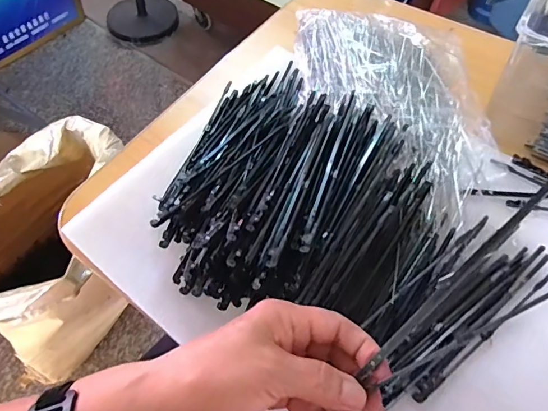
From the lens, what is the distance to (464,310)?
398mm

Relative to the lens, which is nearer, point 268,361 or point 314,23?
point 268,361

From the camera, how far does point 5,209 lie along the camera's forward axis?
32.43 inches

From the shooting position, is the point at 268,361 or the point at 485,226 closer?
the point at 268,361

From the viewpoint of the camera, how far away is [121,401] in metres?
0.26

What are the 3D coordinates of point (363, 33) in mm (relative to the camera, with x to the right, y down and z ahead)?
(111, -221, 545)

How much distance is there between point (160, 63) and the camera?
156.0 cm

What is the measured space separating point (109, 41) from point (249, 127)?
1.42m

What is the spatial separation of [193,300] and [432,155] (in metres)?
0.28

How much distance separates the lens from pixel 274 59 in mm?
560

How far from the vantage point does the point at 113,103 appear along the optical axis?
4.736 ft

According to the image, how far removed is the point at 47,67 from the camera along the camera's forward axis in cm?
149.4

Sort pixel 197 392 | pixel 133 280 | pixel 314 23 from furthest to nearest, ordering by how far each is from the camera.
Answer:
pixel 314 23
pixel 133 280
pixel 197 392

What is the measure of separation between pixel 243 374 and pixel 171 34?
5.233 feet

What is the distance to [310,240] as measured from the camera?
368mm

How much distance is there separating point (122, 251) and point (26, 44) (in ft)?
4.95

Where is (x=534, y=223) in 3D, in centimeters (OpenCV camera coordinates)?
(24.5, 1.2, 46.5)

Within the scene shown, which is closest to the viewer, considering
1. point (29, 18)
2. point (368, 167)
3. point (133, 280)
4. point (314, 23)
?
point (133, 280)

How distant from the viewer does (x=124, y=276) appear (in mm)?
388

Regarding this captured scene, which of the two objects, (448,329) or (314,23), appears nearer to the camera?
(448,329)

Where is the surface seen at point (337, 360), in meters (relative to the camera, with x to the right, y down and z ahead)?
(0.037, 0.097, 0.301)

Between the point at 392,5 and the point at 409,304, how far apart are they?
436 mm

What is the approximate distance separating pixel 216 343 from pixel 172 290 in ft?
0.42
